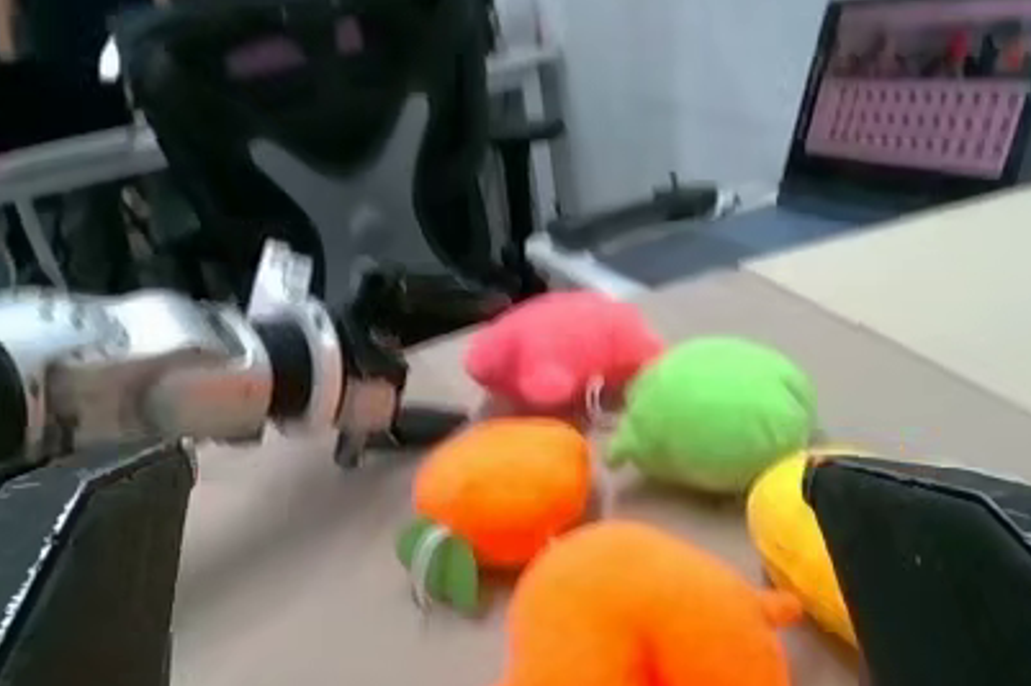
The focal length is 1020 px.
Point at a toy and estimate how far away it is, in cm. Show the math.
Position in the image: (556, 348)
Opposite edges: (510, 403), (614, 299)
Apparent size = sqrt((614 - 510)**2 + (403 - 299)**2) = 147 px
Real size ~ 8.2 cm
Depth = focal length * real size / apparent size = 1020 * 8.2 / 147 = 56.9 cm
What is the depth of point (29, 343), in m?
0.385
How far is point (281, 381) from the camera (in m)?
0.455
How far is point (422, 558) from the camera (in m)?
0.398
